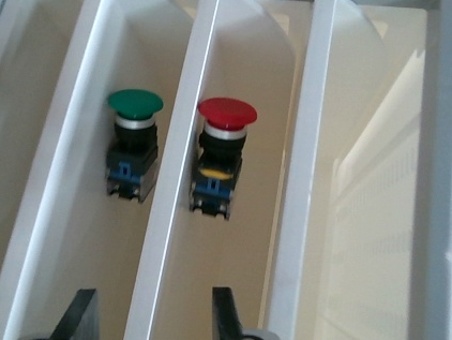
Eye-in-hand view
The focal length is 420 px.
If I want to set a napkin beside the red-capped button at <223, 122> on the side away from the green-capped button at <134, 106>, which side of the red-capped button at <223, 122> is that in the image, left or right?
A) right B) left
A)

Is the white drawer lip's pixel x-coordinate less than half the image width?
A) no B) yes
B)

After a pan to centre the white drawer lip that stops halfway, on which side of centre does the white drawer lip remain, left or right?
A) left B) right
A)

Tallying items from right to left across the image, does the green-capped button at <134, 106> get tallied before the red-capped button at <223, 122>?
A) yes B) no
B)

